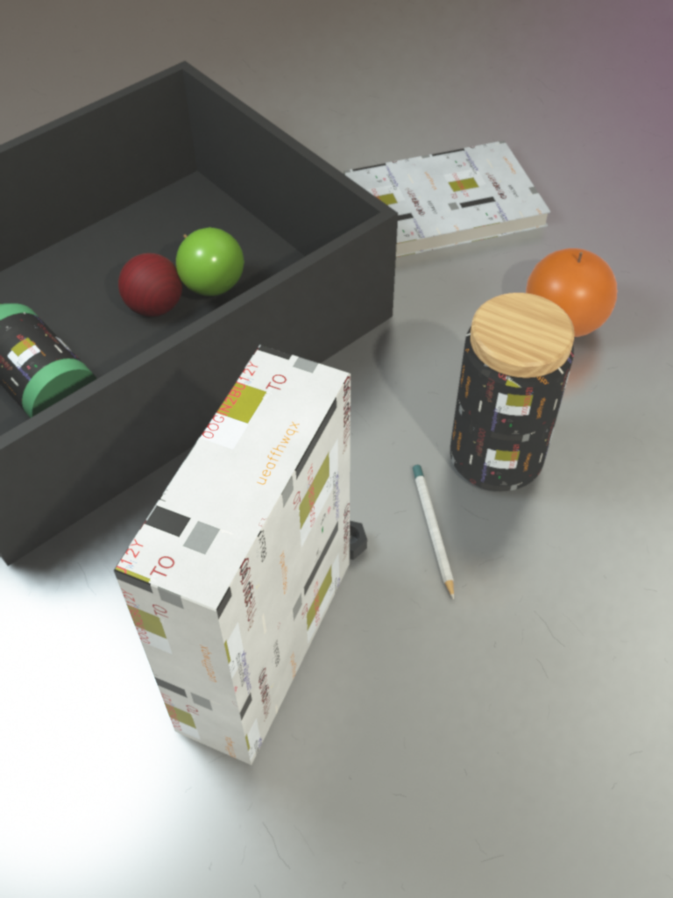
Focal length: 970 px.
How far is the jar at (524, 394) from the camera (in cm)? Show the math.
Physical size ~ 7.4 cm
Edge pixels: (459, 381), (561, 402)
Size in pixels = sqrt((561 - 459)**2 + (402 - 381)**2) = 104 px
Distance from the camera = focal length * physical size / size in pixels = 970 * 7.4 / 104 = 69.0 cm
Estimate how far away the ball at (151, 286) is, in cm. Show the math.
Physical size ~ 5.5 cm
Edge pixels: (127, 262), (173, 307)
Size in pixels = sqrt((173 - 127)**2 + (307 - 262)**2) = 64 px
Distance from the camera = focal length * physical size / size in pixels = 970 * 5.5 / 64 = 83.4 cm
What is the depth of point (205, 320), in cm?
72.7
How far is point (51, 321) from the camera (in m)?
0.890
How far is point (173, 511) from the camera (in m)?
0.505
